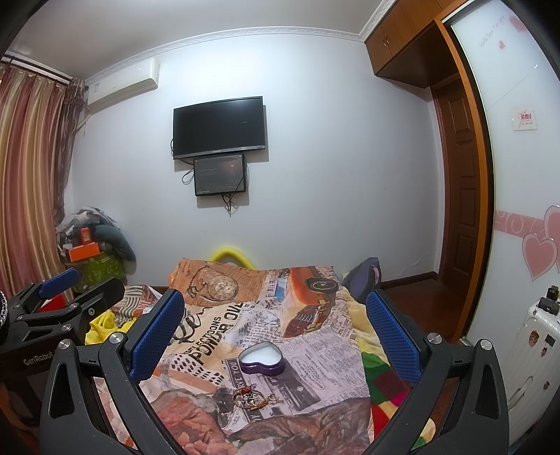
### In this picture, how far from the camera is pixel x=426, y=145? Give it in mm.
~1617 millimeters

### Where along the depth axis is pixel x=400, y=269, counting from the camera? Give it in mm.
~1826 millimeters

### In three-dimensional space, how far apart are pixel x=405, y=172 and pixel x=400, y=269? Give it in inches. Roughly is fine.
~36 inches

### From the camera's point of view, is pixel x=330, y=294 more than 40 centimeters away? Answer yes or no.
yes

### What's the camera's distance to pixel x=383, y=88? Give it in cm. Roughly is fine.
~151 centimeters

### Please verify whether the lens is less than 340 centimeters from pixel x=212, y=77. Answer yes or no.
yes

